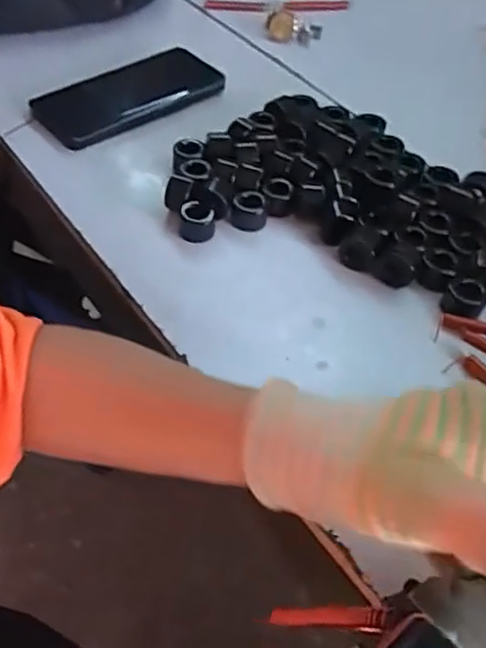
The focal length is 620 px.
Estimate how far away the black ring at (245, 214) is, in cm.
45.6
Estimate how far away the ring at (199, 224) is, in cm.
44.7
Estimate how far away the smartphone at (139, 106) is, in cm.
55.9
